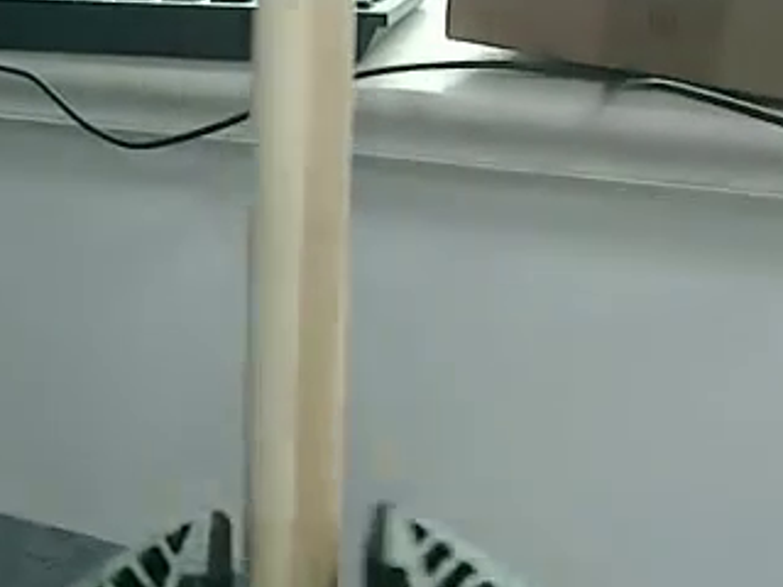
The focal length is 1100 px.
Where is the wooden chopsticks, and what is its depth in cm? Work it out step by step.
Location: (299, 177)
Edges: (253, 321), (346, 323)
Size in the image = √((346 − 253)² + (323 − 321)²) = 93 px
Actual size ≈ 1.0 cm
Depth = focal length × actual size / size in the image = 1100 × 1.0 / 93 = 11.8 cm
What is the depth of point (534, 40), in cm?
42.9
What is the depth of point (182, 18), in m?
0.471
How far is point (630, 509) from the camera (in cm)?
48.9
